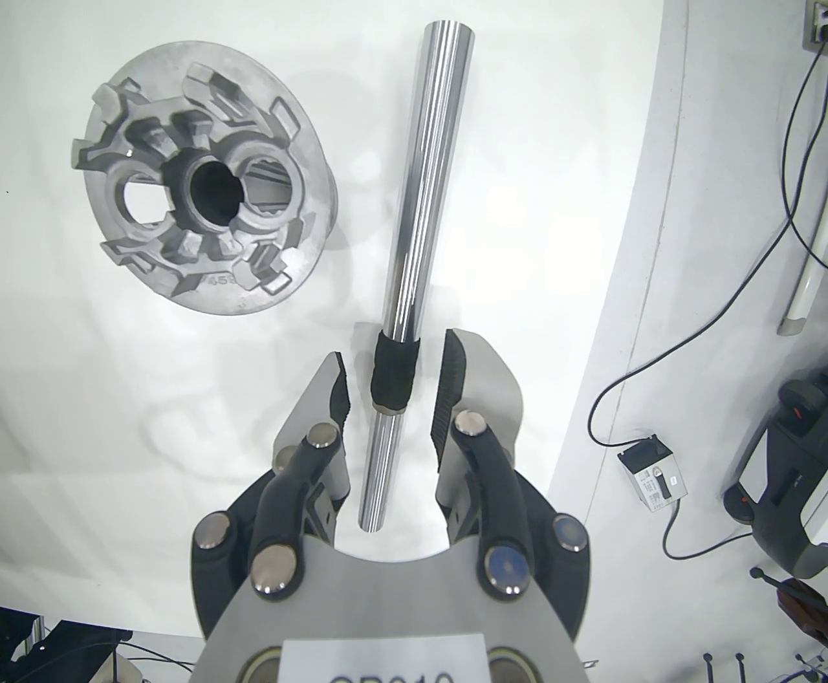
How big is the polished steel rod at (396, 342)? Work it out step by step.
Physical size ≈ 22.1 cm
Edge pixels: (364, 531), (451, 21)
Size in pixels = sqrt((451 - 364)^2 + (531 - 21)^2) = 517 px
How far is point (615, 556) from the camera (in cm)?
101.4
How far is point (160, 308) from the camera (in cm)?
13.7
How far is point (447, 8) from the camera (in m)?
0.095
